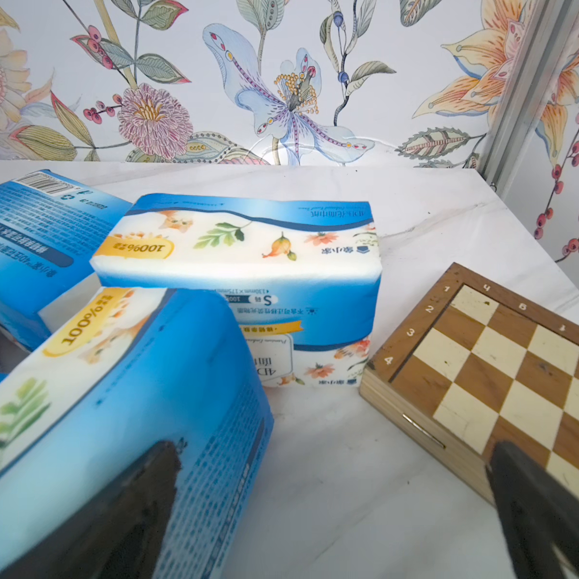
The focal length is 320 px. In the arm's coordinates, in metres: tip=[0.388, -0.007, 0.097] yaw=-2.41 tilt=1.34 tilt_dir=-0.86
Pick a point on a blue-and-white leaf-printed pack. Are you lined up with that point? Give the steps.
Blue-and-white leaf-printed pack: pixel (79, 402)
Where the gripper would land if lowered vertically: (322, 546)
Error right in the picture ≈ -0.067 m
Error up in the picture ≈ 0.004 m
Picture right, in the arm's axes = (cos(yaw), sin(yaw)) = (cos(-2.41), sin(-2.41)) = (-0.744, -0.668)
Picture up, in the arm's axes = (-sin(yaw), cos(yaw)) = (0.668, -0.744)
Move = error right · picture right + error up · picture up = -0.067 · (-0.744, -0.668) + 0.004 · (0.668, -0.744) = (0.053, 0.042) m
Goal = tip + move = (0.388, -0.007) + (0.053, 0.042) = (0.441, 0.035) m
Length of the move = √(0.053² + 0.042²) = 0.068 m
Lined up (within 0.02 m)? 0.068 ≥ 0.02, so no
